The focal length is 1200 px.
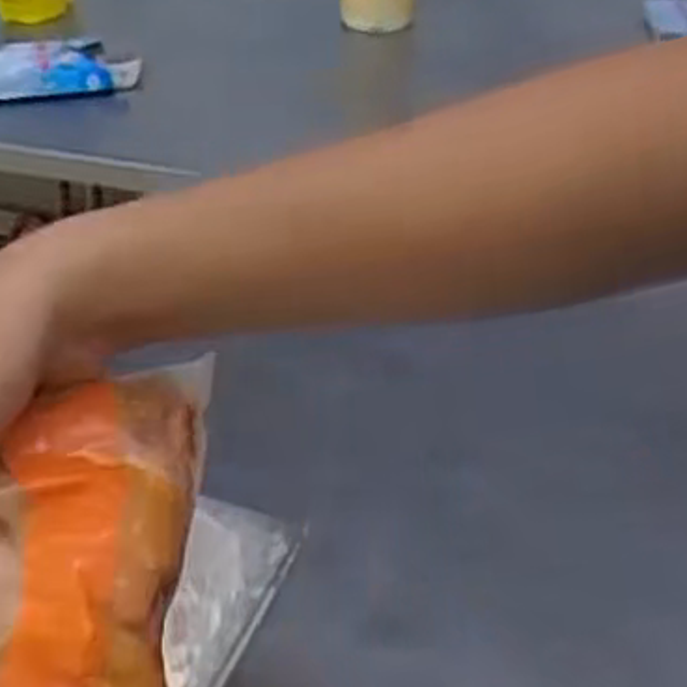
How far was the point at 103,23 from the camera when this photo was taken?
1.52m

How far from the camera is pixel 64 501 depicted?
364 millimetres

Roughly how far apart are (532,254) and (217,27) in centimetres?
129.9

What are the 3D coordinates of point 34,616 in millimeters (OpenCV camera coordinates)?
(-86, 76, 342)

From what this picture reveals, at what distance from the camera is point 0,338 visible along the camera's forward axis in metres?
0.35

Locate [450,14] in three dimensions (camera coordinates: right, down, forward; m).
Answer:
(0.150, -0.460, 1.653)

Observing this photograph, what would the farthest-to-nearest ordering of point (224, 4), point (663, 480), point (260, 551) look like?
1. point (224, 4)
2. point (663, 480)
3. point (260, 551)

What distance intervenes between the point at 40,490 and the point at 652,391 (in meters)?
0.57

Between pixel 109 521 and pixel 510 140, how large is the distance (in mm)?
168

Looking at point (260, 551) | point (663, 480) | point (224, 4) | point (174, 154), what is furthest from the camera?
point (224, 4)

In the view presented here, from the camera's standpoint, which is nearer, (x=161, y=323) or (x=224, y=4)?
(x=161, y=323)

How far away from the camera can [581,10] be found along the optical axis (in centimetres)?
176.4

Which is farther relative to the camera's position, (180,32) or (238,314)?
(180,32)

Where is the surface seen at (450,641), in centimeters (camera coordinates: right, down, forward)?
(6.5, 17.9, 74.5)

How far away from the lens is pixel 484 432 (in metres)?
0.84

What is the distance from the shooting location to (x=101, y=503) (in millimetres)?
367

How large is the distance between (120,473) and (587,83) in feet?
0.63

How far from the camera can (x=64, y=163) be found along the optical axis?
1.28 metres

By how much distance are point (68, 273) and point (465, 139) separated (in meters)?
0.13

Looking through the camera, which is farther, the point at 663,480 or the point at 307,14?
the point at 307,14

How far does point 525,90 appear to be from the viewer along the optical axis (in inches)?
15.19

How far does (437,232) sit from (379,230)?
0.73 inches

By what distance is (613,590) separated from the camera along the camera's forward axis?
2.546 feet
